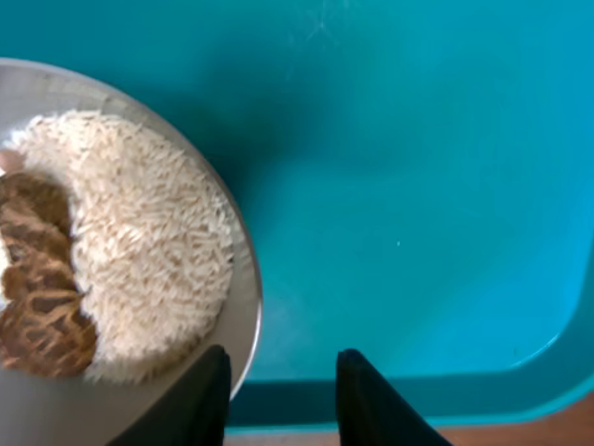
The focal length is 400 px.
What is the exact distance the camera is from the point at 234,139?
142 mm

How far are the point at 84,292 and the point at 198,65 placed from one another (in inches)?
3.29

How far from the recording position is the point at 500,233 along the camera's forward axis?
0.519 feet

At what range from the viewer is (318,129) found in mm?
143

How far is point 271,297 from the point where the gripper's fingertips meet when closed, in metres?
0.066

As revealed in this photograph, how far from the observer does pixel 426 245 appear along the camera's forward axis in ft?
0.518

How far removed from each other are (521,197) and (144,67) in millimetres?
145

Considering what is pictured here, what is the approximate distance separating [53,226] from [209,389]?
0.262ft

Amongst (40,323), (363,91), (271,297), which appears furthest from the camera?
(271,297)

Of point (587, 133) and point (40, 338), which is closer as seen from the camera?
point (40, 338)

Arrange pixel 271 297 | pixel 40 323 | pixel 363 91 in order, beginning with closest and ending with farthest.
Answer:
pixel 40 323 → pixel 363 91 → pixel 271 297

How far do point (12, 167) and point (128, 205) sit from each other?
39mm

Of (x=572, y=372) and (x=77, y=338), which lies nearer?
(x=77, y=338)

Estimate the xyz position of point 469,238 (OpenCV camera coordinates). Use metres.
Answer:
(0.067, 0.006, 0.158)

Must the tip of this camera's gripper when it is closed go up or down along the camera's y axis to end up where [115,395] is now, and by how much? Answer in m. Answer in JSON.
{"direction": "down", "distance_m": 0.027}

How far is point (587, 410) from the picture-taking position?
18.9 cm

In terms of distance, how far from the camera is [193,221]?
13.2 cm

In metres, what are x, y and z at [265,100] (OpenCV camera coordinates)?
(-0.011, -0.042, 0.139)

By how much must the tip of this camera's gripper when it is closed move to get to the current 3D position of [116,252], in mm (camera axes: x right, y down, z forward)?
(-54, -25, 32)

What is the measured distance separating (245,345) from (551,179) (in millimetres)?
127

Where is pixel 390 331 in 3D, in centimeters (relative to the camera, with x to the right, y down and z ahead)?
(3.9, 4.5, 16.8)

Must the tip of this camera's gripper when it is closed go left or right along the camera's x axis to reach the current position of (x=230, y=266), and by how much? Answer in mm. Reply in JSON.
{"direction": "left", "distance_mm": 19}

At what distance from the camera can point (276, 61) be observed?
0.135 m

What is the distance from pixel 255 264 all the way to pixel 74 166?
0.217 feet

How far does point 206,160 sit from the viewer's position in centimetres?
13.4

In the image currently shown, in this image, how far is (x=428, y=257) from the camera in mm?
159

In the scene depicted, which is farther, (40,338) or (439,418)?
(439,418)
